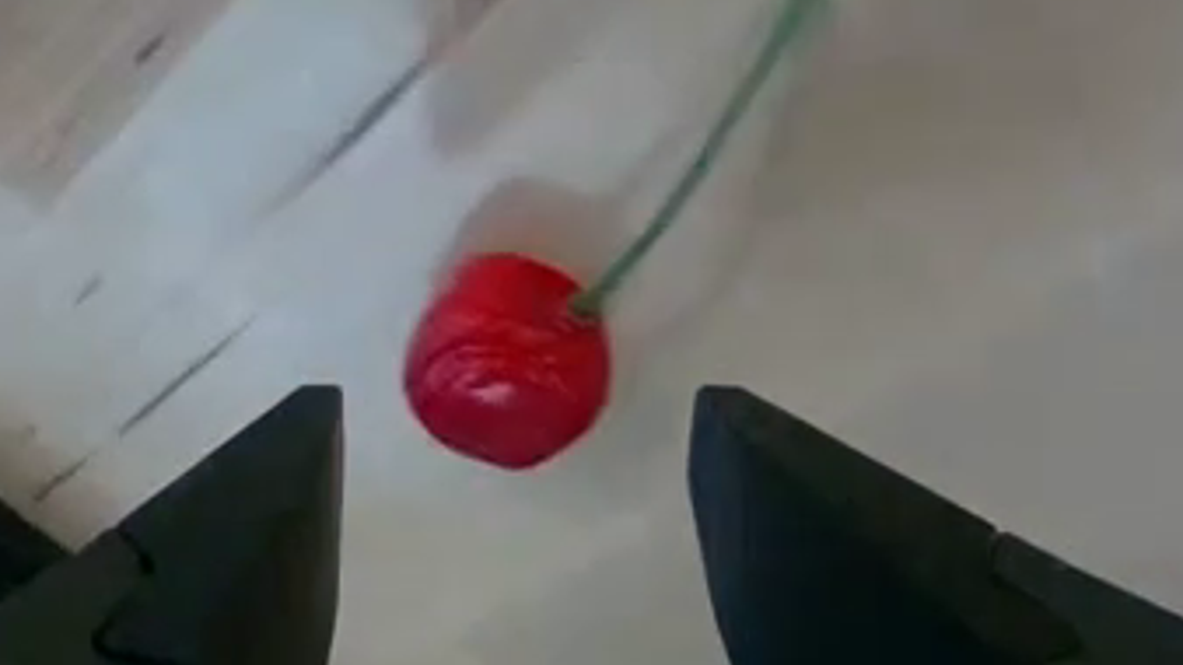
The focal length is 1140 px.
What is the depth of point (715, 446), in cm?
9.8
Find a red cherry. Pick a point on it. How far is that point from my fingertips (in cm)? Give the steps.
Where the fingertips would meet: pixel (541, 446), depth ≈ 11.0 cm
Red cherry: pixel (509, 362), depth ≈ 12.3 cm
Ahead = object depth - fingertip depth = 12.3 - 11.0 = 1.3 cm
Right of the fingertips ≈ -0.2 cm
Down from the fingertips ≈ -0.7 cm
Straight-line distance = sqrt(ahead^2 + right^2 + down^2) = sqrt(1.3^2 + (-0.2)^2 + (-0.7)^2) = 1.5 cm
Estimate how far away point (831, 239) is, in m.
0.127
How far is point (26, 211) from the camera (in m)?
0.143
